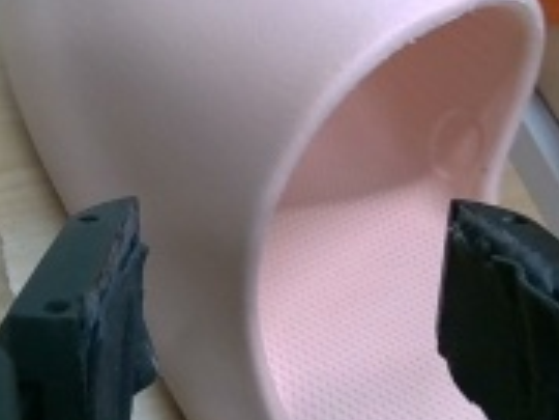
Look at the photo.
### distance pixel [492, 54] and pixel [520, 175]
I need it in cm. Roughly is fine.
10

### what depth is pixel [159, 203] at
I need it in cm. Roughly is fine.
12

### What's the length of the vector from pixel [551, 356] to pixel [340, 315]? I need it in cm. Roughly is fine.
9

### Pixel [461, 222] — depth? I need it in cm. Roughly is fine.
10

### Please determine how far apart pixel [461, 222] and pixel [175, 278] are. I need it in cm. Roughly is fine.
5

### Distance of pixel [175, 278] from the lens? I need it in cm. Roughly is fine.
13

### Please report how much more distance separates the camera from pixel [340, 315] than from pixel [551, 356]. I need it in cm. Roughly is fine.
9

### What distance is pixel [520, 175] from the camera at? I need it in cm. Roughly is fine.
24

